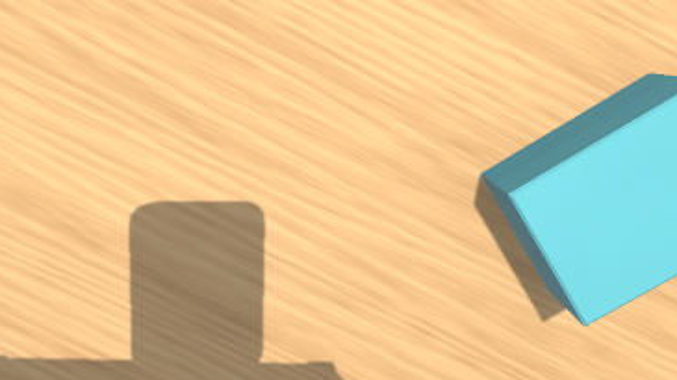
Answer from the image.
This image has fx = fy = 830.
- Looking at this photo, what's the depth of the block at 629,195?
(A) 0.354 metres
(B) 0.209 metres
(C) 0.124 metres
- B
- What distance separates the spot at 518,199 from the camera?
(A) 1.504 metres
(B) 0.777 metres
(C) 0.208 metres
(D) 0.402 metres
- C
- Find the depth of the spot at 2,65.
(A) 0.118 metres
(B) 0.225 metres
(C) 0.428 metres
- B
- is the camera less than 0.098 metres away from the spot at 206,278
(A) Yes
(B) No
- B
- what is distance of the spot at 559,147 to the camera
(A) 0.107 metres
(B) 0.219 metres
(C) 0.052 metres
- B
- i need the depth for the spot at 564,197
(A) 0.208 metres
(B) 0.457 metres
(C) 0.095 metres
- A
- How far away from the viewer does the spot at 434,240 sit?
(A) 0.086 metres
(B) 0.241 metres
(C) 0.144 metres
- B
